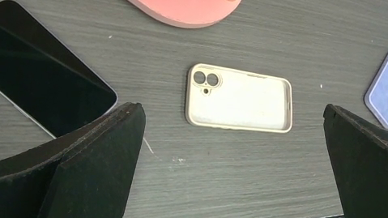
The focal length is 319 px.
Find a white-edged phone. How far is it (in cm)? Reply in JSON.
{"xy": [37, 71], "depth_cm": 30.5}
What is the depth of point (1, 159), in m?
0.278
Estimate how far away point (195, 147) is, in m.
0.370
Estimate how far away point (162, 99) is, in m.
0.364
